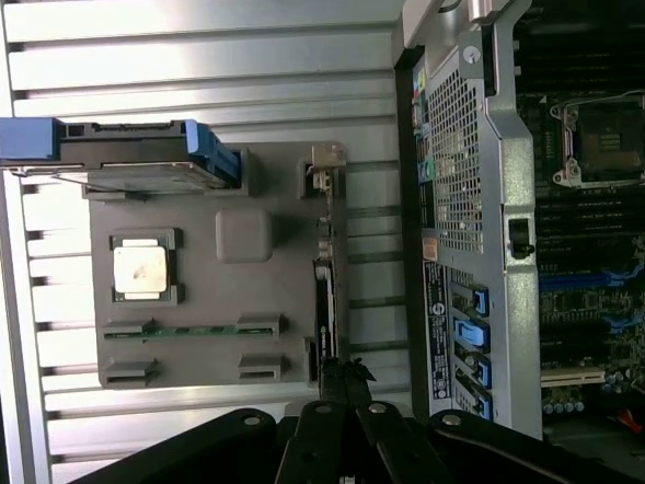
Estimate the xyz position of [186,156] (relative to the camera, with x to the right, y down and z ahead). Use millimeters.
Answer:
(-69, -44, 219)

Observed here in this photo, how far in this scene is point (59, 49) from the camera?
368 millimetres

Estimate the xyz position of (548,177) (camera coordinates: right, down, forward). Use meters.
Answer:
(0.190, -0.054, 0.361)

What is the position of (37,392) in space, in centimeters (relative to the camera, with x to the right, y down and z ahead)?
(-25.3, 13.4, 37.9)

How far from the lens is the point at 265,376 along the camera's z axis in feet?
1.167

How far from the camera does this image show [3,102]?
1.205 feet

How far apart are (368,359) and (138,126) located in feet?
0.888

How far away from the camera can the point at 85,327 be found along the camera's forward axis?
1.239 feet

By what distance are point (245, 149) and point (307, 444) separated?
272 millimetres

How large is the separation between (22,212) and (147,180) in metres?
0.184

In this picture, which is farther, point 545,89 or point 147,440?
point 147,440

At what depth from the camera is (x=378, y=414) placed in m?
0.104

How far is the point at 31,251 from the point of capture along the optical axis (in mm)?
373

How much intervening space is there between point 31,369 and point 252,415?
14.73 inches

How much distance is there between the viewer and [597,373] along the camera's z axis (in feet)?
1.169

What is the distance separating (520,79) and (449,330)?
218 mm

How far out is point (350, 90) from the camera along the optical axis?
14.74 inches

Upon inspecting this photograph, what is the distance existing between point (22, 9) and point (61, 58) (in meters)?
0.052

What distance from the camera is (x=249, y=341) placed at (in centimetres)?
37.5
